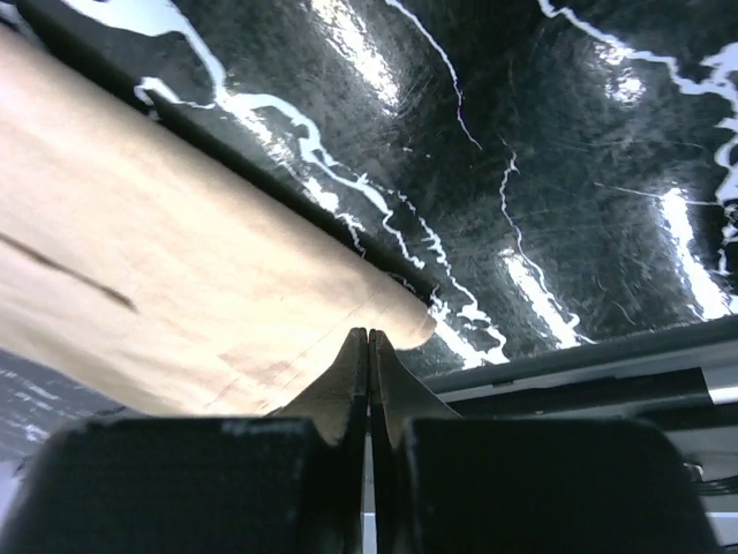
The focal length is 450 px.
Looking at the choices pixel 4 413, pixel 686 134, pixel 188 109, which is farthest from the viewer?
pixel 4 413

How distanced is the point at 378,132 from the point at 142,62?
69 mm

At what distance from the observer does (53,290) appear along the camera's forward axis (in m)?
0.219

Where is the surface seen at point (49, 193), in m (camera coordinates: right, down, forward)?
(-0.122, -0.033, 0.167)

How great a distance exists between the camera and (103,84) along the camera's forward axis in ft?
0.436

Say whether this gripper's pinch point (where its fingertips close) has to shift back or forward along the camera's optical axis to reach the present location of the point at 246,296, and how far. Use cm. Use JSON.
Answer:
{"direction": "forward", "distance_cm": 3.7}

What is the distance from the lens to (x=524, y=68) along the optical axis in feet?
0.344

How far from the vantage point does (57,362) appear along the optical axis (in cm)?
27.5

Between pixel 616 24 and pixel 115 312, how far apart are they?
22.9 cm

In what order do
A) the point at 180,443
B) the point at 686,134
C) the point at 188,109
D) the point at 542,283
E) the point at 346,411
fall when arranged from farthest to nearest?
1. the point at 542,283
2. the point at 188,109
3. the point at 686,134
4. the point at 346,411
5. the point at 180,443

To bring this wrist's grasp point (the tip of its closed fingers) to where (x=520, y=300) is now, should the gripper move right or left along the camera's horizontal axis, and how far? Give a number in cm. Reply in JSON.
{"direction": "right", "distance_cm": 5.4}

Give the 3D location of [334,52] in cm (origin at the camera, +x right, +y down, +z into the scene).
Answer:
(-1.0, -5.7, 11.2)

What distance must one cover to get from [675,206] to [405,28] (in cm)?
8.6

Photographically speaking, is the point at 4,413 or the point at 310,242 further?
the point at 4,413

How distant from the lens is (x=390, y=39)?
0.107 m

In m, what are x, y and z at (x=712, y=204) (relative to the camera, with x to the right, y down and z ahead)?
(0.091, -0.021, 0.120)

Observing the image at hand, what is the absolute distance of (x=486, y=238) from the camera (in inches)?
5.68

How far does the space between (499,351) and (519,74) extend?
113 millimetres

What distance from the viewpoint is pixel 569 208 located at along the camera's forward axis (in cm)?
13.0

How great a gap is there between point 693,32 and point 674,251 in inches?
2.46

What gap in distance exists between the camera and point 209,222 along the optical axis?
0.159m

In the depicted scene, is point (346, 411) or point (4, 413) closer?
point (346, 411)

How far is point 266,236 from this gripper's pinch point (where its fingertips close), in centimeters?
5.1

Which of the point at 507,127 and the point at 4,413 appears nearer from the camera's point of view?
the point at 507,127

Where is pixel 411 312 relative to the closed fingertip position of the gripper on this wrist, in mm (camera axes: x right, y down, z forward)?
(15, -8, 17)

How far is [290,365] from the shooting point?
0.214 meters

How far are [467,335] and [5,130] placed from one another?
0.588 feet
